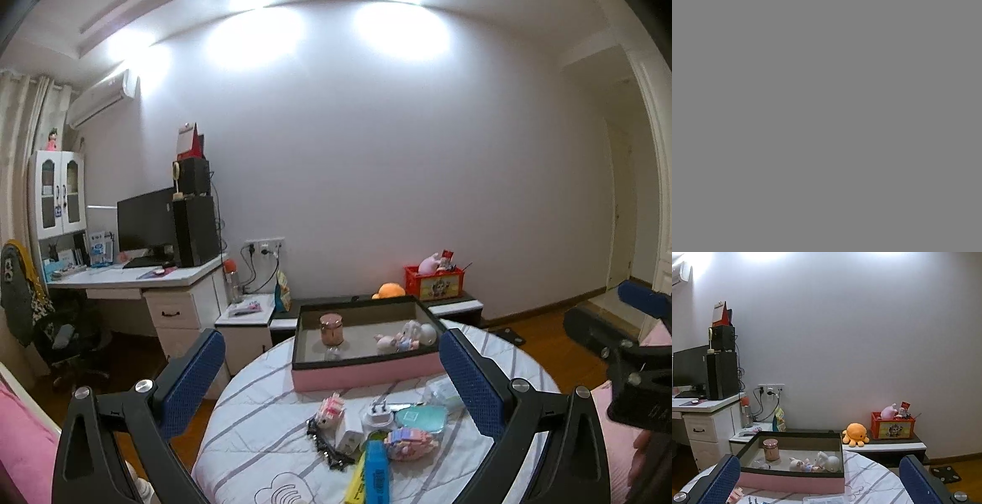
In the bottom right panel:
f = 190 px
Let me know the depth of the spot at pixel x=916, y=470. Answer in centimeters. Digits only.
8.2

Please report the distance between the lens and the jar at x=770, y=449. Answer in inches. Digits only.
19.5

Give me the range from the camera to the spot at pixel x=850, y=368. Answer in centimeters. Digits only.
150.7

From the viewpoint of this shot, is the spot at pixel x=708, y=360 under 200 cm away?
yes

